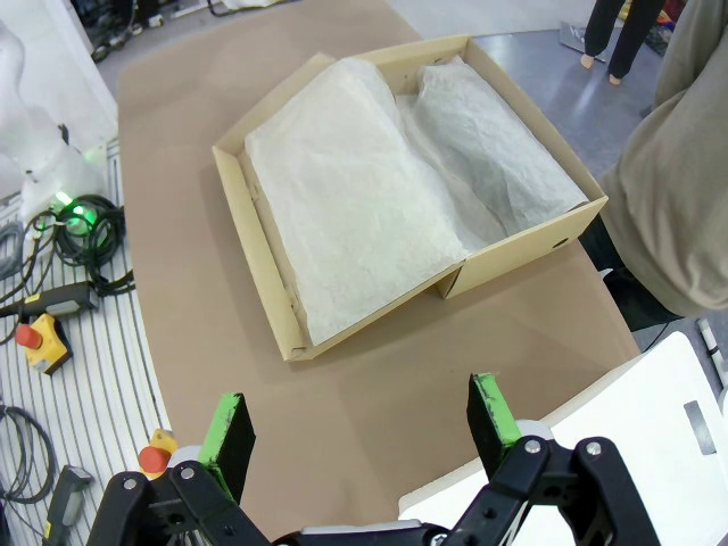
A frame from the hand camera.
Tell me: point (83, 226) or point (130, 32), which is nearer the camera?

point (83, 226)

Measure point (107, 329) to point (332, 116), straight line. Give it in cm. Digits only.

52.7

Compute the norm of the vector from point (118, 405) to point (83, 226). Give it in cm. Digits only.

35.5

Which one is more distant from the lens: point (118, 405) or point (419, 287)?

point (118, 405)

